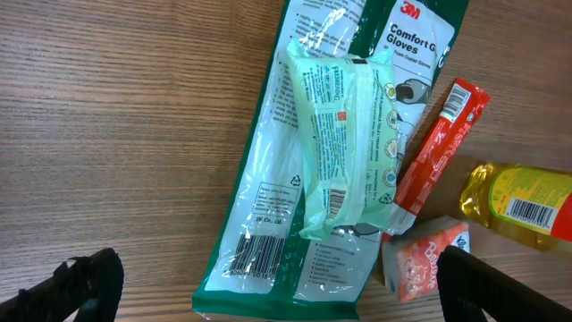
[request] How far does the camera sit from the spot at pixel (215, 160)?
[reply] About 20.3cm.
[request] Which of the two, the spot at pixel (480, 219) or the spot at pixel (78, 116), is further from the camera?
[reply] The spot at pixel (480, 219).
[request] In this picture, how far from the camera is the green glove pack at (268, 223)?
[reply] About 20.5cm.
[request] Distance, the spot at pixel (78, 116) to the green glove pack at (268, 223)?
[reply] About 13.8cm.
